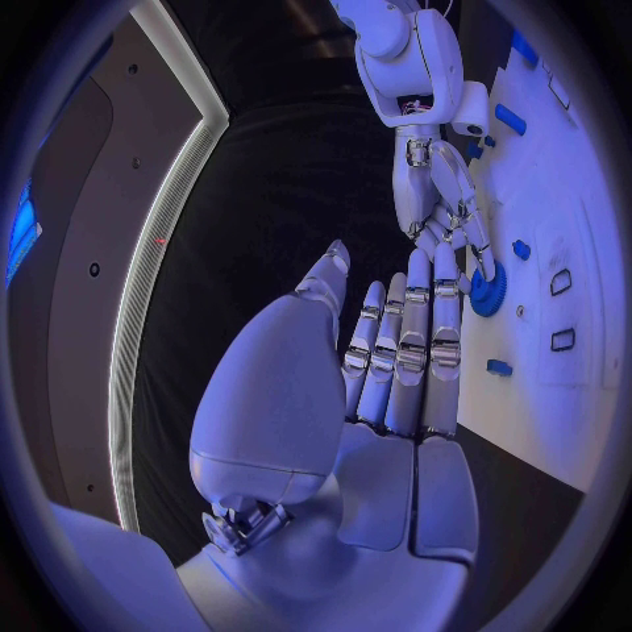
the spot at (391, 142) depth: 67 cm
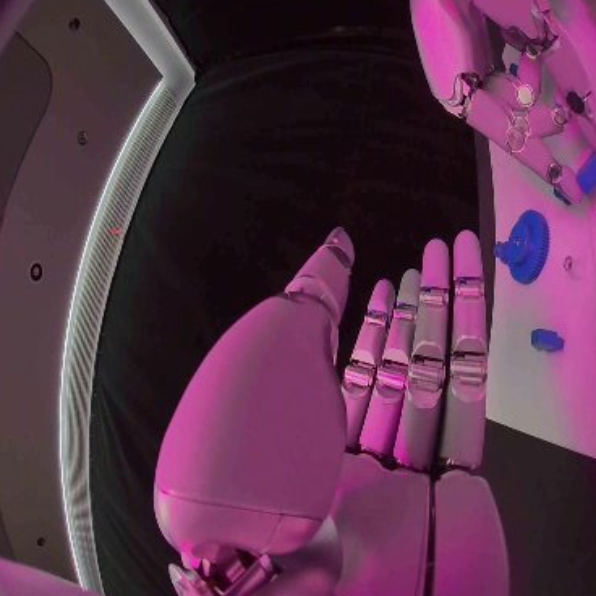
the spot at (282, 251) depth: 72 cm
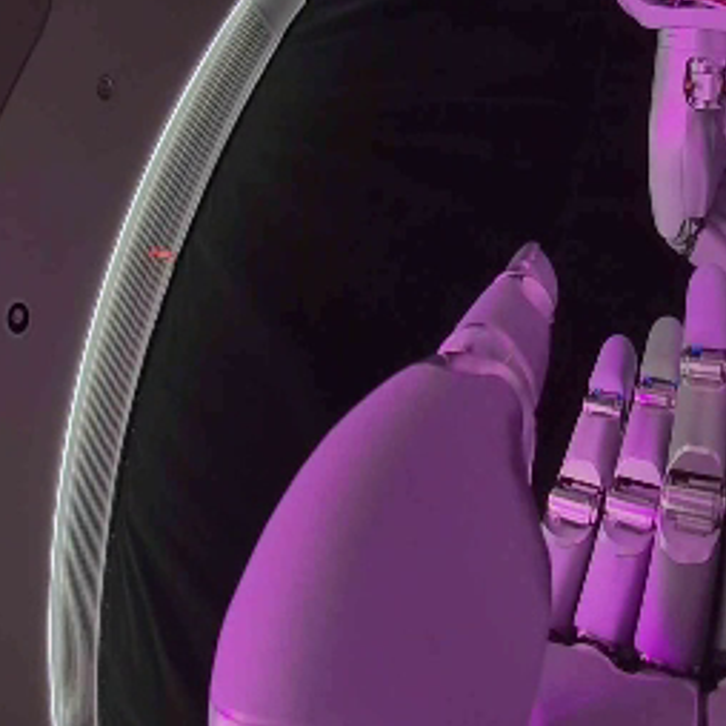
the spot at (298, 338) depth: 94 cm
